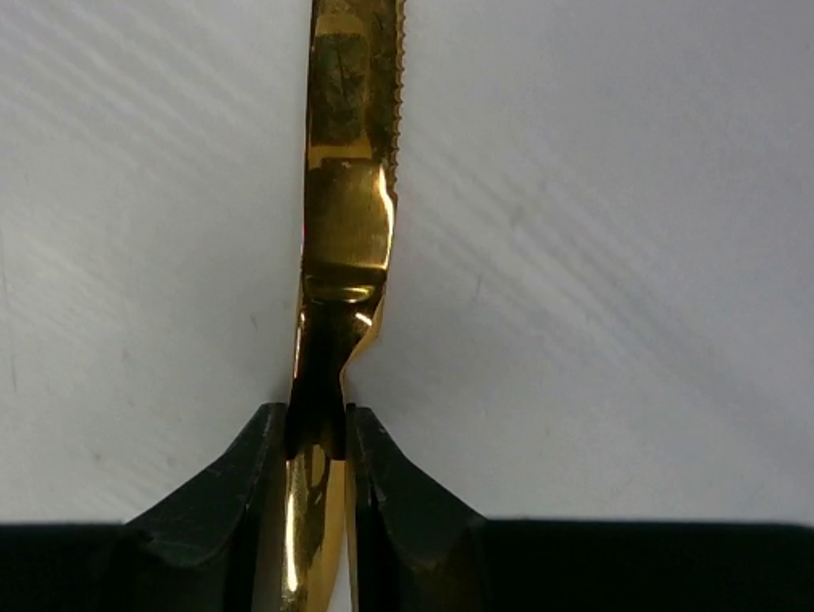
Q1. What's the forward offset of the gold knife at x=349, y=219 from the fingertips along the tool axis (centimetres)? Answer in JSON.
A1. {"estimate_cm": 1.5}

